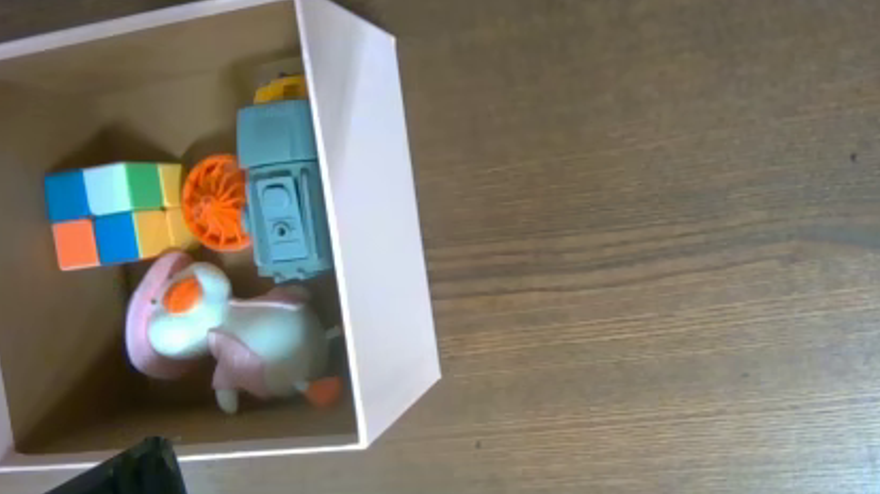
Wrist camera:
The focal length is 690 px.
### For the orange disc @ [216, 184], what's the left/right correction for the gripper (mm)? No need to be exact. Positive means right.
-160

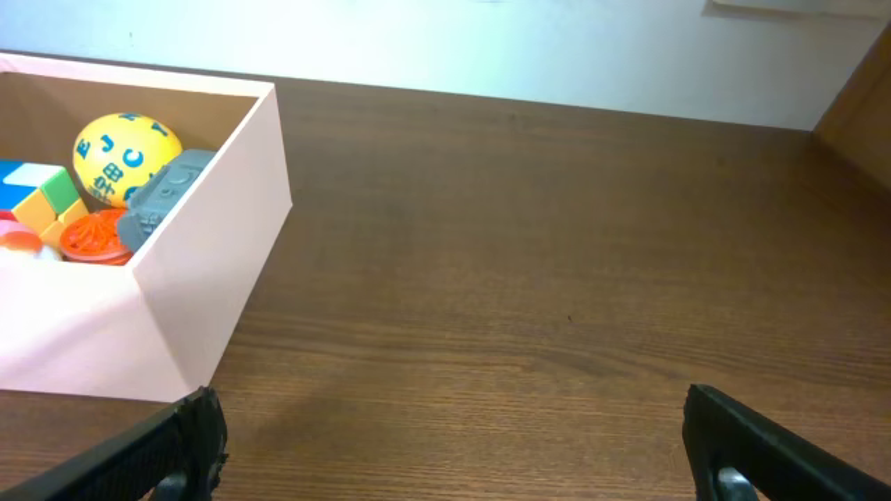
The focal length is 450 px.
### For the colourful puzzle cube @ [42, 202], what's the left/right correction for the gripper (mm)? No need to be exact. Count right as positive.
-255

